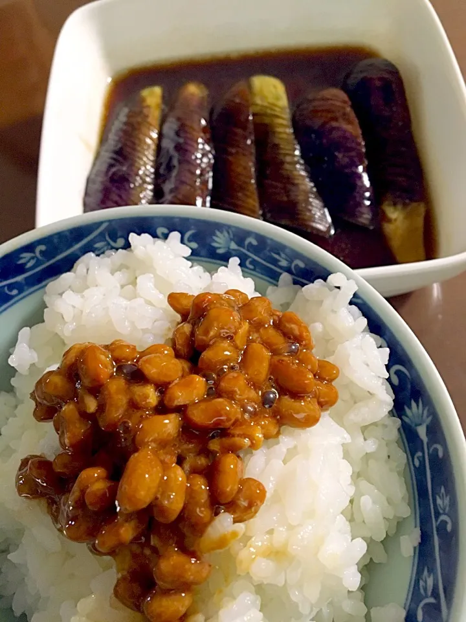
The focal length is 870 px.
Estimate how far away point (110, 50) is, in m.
0.36
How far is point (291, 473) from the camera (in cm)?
23.4
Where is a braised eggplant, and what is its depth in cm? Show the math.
Position in the image: (390, 153)
Edge pixels: (371, 58), (413, 260)
Apparent size = sqrt((413 - 371)^2 + (260 - 58)^2) = 206 px
Actual size ≈ 8.0 cm
Depth = focal length * actual size / apparent size = 870 * 8.0 / 206 = 33.8 cm
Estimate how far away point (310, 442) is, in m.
0.24
